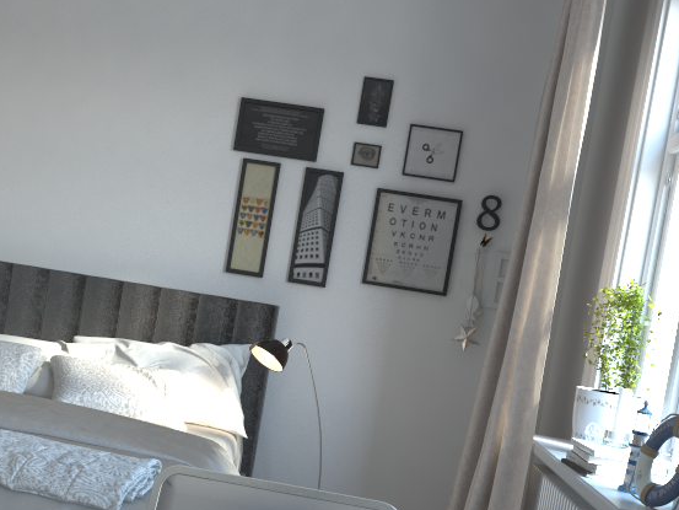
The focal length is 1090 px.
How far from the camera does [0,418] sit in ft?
11.0

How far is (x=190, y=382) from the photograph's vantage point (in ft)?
14.1

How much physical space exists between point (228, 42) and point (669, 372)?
2508 mm

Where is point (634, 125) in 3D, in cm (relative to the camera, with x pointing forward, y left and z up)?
(386, -99, 43)

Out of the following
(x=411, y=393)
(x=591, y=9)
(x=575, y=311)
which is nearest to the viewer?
(x=591, y=9)

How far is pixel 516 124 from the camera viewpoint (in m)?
4.79

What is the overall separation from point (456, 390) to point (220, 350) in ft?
3.42

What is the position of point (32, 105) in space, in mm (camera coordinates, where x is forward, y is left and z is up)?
(4842, 1374, 674)

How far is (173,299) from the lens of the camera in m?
4.62

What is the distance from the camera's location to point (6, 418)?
335cm

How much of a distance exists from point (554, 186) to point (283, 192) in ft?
4.55

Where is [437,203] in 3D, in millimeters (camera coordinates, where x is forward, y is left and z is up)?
(4770, -416, 217)

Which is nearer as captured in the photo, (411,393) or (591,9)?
(591,9)

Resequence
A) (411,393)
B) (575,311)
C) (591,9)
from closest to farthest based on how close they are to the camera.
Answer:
(591,9), (575,311), (411,393)

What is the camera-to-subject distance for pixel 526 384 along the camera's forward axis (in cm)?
376

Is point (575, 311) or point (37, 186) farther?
point (37, 186)

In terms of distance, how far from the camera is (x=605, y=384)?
357cm

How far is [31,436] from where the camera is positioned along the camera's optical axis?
2922 mm

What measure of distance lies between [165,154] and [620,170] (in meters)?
1.96

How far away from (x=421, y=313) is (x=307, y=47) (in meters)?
1.26

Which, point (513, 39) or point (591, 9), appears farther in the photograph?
point (513, 39)

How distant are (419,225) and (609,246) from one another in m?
1.07

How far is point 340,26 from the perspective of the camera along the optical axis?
482 centimetres
